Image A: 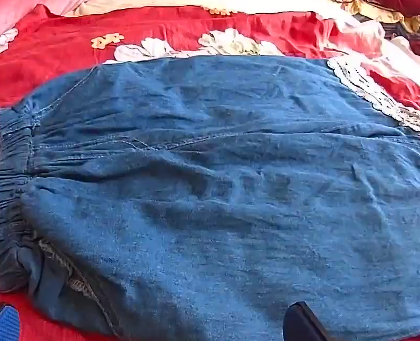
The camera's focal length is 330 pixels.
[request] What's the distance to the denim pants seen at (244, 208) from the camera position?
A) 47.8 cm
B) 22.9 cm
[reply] B) 22.9 cm
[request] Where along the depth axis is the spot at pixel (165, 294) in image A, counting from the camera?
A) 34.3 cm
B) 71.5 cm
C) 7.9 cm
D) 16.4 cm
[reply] D) 16.4 cm
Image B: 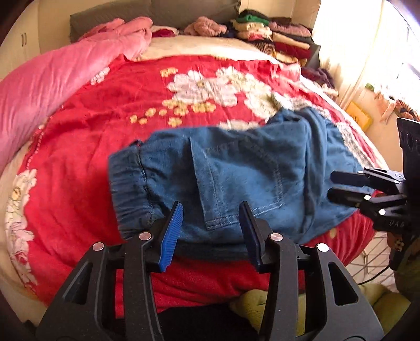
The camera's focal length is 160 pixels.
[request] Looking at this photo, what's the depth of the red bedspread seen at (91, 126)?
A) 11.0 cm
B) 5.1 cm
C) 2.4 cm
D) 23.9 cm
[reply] D) 23.9 cm
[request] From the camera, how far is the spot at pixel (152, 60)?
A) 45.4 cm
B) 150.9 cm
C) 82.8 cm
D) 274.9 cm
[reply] A) 45.4 cm
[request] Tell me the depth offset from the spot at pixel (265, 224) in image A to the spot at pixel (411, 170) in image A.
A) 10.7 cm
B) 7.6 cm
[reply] B) 7.6 cm
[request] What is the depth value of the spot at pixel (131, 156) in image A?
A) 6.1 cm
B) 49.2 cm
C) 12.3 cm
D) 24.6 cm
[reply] D) 24.6 cm
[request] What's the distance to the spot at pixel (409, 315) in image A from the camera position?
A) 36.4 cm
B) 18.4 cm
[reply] B) 18.4 cm
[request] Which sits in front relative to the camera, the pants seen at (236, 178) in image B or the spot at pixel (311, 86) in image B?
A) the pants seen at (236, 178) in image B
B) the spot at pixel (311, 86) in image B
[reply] A) the pants seen at (236, 178) in image B
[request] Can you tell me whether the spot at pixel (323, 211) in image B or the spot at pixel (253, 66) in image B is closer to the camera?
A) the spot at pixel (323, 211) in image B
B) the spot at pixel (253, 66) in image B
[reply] A) the spot at pixel (323, 211) in image B
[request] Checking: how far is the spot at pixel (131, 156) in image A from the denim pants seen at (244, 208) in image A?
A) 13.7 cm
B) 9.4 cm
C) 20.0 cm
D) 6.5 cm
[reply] B) 9.4 cm
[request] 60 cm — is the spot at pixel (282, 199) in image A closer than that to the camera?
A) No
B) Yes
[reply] B) Yes
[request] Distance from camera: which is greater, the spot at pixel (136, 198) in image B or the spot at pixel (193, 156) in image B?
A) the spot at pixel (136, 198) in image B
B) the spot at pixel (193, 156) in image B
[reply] B) the spot at pixel (193, 156) in image B
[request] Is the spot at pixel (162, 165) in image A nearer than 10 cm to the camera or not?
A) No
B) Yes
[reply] A) No
